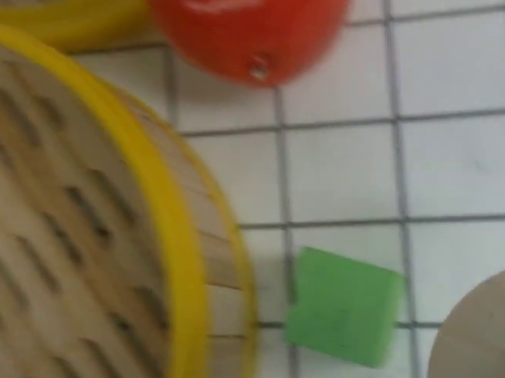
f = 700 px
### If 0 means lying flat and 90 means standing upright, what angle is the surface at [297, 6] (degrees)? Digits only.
59

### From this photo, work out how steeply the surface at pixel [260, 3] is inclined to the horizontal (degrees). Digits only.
41

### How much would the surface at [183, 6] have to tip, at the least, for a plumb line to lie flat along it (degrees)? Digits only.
52

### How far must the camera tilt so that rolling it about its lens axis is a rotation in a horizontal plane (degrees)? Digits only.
21

